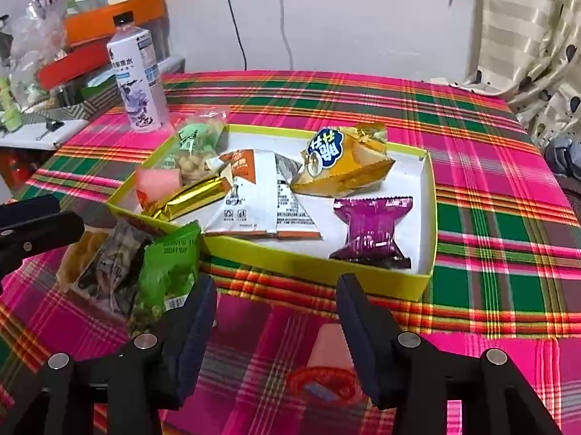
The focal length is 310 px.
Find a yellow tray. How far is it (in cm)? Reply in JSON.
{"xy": [315, 262], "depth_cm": 20.0}
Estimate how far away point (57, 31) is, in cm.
61.2
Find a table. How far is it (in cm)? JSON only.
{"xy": [499, 222], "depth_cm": 23.8}
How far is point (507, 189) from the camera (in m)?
0.27
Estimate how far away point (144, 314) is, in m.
0.19
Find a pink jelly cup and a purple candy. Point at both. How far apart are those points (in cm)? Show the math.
Pink jelly cup: pixel (156, 182), depth ≈ 27.5 cm
Purple candy: pixel (372, 229), depth ≈ 20.6 cm
Difference across the image ≈ 18.5 cm
Depth difference = 27.5 − 20.6 = 6.9 cm
Distance = √(difference across the image² + depth difference²) = √(18.5² + 6.9²) = 19.7 cm
